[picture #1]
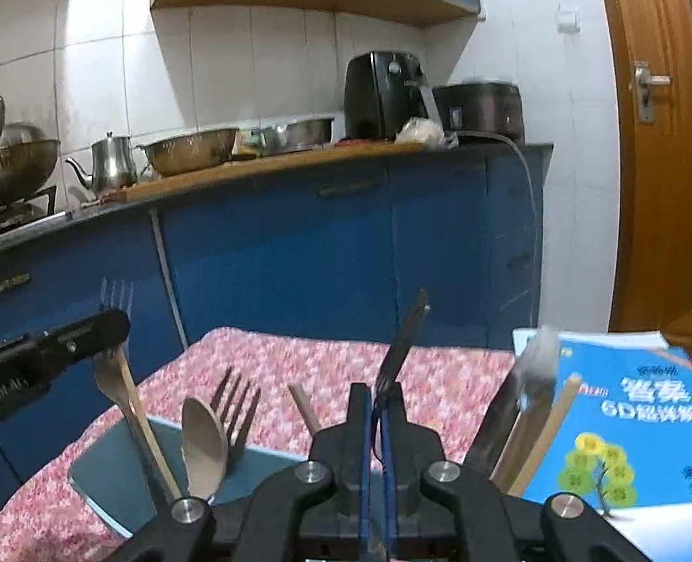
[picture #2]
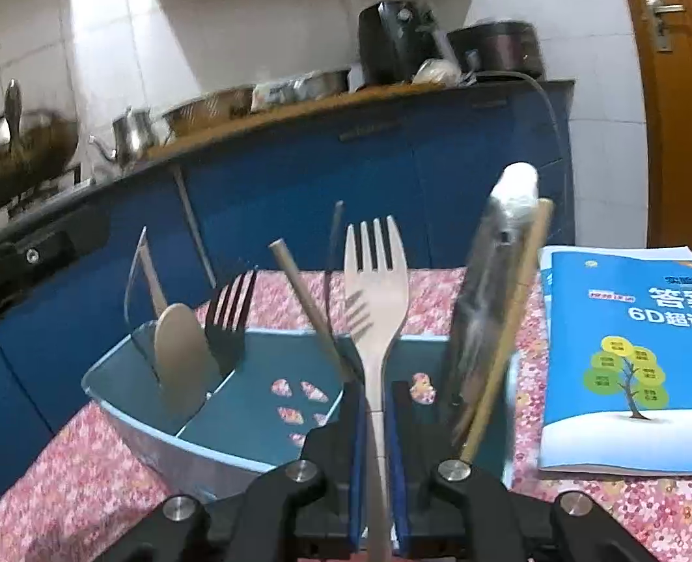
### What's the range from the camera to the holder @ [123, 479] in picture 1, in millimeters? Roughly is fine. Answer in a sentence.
The holder @ [123, 479] in picture 1 lies at roughly 169 millimetres from the camera.

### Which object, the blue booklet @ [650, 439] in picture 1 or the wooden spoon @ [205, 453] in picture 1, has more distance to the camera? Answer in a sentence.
Between the blue booklet @ [650, 439] in picture 1 and the wooden spoon @ [205, 453] in picture 1, the one lying at greater depth is the blue booklet.

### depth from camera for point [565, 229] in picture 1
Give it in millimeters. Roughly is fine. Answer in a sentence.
Seen from the camera, point [565, 229] in picture 1 lies at a depth of 1261 millimetres.

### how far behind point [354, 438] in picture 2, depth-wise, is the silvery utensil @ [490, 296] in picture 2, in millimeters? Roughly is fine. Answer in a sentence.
The extra depth of the silvery utensil @ [490, 296] in picture 2 over point [354, 438] in picture 2 is 28 millimetres.

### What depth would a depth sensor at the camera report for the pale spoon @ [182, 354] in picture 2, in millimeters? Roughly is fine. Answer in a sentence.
The pale spoon @ [182, 354] in picture 2 sits 147 millimetres from the camera.

